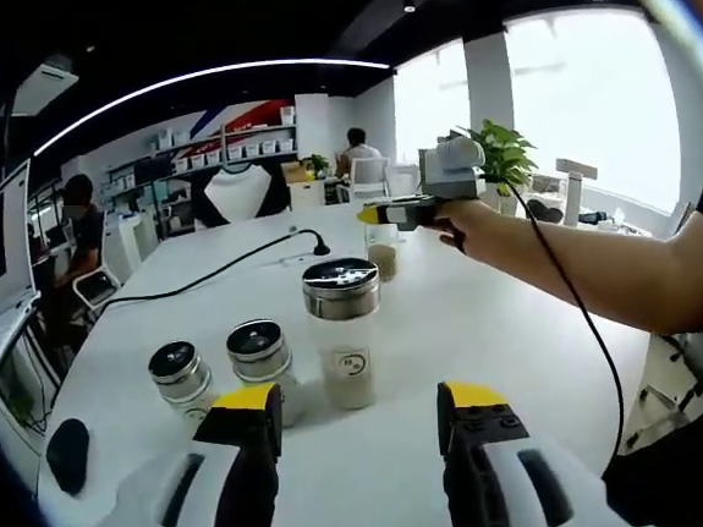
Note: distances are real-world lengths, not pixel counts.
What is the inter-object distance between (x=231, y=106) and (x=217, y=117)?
1.226 ft

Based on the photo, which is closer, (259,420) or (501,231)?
(259,420)

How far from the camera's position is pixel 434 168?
296 mm

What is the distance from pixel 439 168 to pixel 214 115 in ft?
18.485

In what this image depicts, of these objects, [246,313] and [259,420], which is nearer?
[259,420]

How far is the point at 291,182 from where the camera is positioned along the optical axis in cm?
289.3

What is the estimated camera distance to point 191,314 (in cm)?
36.2

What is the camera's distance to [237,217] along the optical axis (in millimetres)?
1084

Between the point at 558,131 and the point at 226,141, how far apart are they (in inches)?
209.47

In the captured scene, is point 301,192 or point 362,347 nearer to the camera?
point 362,347

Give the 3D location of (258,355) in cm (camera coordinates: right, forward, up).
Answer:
(-6.2, 15.4, -6.0)

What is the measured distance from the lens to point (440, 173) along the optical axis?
290 mm

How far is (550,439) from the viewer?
12.9 centimetres

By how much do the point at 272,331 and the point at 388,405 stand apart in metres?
0.124

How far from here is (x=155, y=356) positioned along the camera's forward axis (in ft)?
0.467

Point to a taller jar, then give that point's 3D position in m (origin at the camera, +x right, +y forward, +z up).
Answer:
(344, 336), at (-0.005, 0.173, -0.051)

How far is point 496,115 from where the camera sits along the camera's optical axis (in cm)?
211.9

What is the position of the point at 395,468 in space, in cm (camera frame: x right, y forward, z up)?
(3.1, 14.5, -15.3)

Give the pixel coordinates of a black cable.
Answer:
(210, 274)
